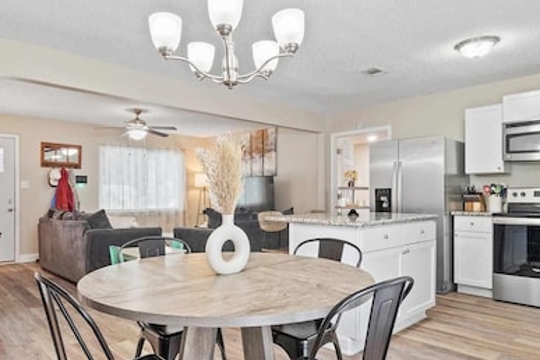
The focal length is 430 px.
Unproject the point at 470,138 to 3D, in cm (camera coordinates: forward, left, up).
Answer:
(485, -220, 45)

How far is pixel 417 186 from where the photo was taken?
482 centimetres

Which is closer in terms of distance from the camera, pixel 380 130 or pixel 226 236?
pixel 226 236

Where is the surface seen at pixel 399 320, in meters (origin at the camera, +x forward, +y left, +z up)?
(3.19, -0.96, -1.04)

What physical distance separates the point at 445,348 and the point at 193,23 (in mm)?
2885

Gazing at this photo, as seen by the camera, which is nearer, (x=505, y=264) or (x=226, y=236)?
(x=226, y=236)

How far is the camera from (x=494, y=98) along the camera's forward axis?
4.91 metres

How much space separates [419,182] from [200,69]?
3.21m

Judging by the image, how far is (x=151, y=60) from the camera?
3.94m

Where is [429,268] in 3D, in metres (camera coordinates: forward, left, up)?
(3.63, -1.32, -0.75)

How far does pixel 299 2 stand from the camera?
282cm

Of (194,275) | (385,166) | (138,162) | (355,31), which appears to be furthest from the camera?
(138,162)

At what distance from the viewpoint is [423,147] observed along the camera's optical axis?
4.78m

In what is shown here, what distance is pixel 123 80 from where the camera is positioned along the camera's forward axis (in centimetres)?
410

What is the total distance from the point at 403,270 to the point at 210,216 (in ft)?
9.80

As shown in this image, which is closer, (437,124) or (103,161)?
(437,124)

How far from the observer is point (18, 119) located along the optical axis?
255 inches

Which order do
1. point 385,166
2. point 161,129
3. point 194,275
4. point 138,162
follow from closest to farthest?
point 194,275, point 385,166, point 161,129, point 138,162

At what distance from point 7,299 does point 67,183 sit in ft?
9.28

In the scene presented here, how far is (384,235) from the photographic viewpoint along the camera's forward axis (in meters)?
3.06

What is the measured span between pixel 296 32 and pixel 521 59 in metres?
2.94

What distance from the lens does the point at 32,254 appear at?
657cm

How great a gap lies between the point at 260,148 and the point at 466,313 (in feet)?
15.5
